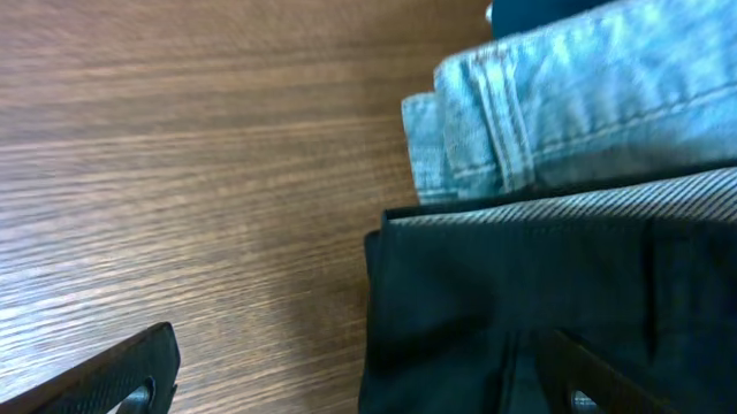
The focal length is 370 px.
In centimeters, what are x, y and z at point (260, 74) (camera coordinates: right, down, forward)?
(-4.3, -5.4, 15.2)

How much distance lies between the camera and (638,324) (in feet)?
0.457

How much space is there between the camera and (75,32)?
0.451 feet

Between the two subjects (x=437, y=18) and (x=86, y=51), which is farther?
(x=437, y=18)

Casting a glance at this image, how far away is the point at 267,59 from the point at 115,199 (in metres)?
0.079

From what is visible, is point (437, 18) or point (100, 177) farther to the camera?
point (437, 18)

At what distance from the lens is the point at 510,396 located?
5.48 inches

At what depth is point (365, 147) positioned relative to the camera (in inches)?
6.27

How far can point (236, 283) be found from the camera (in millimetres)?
140

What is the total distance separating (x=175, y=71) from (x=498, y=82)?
12.0cm

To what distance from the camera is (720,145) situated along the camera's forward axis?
0.123 meters

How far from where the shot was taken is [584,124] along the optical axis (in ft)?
0.412

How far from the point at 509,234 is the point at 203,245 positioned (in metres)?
0.110

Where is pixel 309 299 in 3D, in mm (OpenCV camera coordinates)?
(-22, 37, 145)

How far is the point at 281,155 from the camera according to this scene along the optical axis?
150 millimetres

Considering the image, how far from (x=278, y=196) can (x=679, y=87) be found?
14.4cm

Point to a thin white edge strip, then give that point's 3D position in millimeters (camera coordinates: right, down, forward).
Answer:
(576, 205), at (69, 0, 122)
